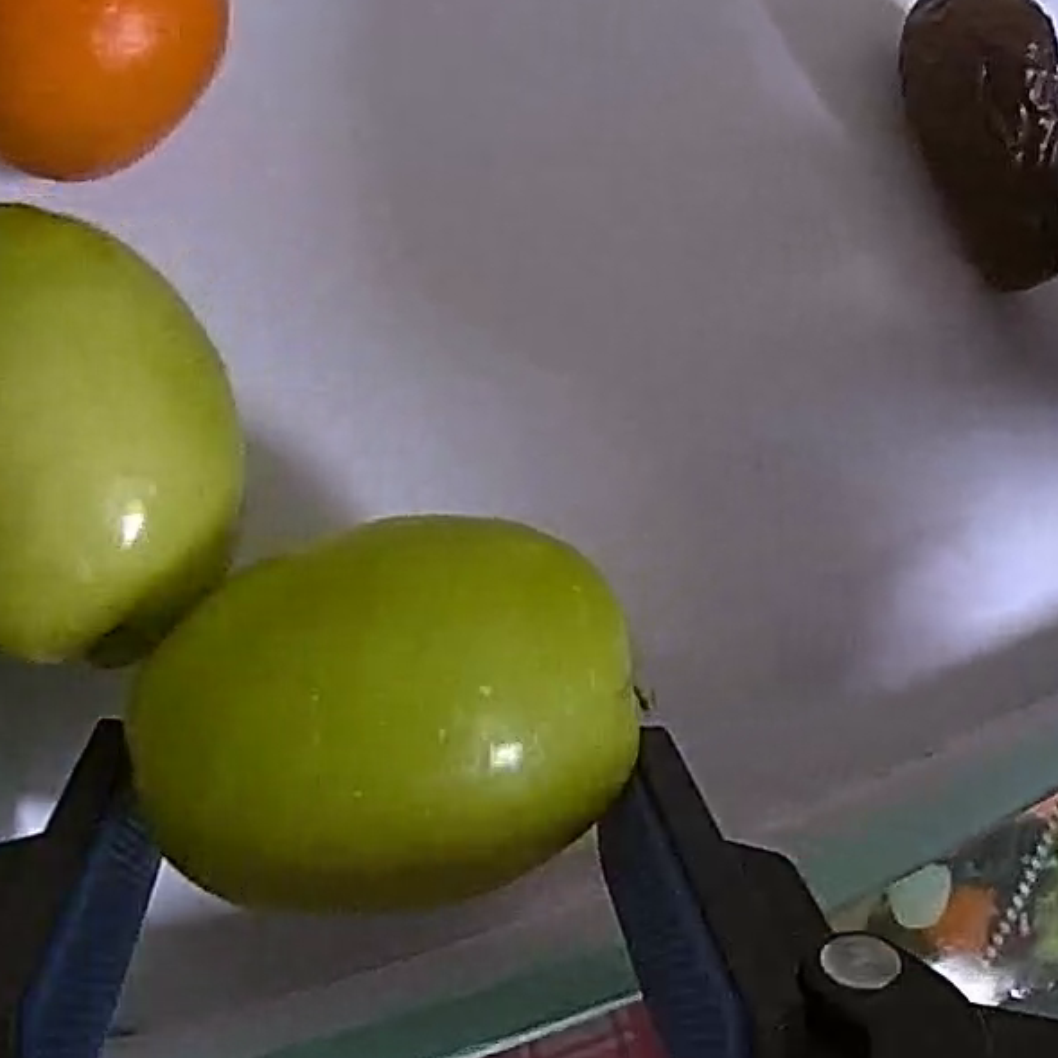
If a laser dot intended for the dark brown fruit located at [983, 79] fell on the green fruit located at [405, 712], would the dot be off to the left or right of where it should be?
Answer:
left
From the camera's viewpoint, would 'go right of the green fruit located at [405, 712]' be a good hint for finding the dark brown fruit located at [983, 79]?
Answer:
yes
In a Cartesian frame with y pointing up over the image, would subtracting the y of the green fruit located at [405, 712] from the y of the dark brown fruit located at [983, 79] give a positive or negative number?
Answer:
positive
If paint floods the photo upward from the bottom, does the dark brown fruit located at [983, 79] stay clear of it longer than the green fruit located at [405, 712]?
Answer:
yes
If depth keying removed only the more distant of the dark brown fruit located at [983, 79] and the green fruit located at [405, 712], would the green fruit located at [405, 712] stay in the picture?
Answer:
yes
